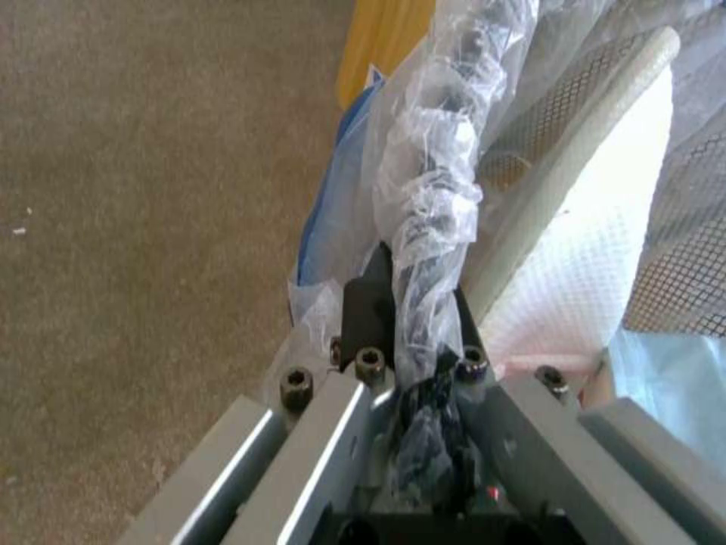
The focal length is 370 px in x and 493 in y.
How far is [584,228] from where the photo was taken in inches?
6.34

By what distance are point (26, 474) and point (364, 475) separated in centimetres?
42.6

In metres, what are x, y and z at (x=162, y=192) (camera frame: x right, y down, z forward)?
(-0.281, -0.087, 0.516)

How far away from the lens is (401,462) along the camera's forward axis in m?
0.097

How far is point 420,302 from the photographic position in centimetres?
10.6

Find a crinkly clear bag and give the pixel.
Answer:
(431, 189)

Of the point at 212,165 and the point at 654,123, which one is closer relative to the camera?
the point at 654,123

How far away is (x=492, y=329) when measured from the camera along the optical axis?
169 millimetres

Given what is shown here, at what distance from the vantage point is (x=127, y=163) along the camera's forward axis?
1.692 feet

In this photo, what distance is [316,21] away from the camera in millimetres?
786

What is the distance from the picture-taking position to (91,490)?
1.188 feet

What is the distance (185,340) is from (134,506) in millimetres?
142

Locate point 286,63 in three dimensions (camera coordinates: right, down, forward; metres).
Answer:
(-0.144, -0.303, 0.705)

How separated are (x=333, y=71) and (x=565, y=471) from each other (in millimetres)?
755

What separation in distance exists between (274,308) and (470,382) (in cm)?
43.7

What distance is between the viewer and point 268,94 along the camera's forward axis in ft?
2.166

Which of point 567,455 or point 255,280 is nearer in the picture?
point 567,455

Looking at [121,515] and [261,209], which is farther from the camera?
[261,209]
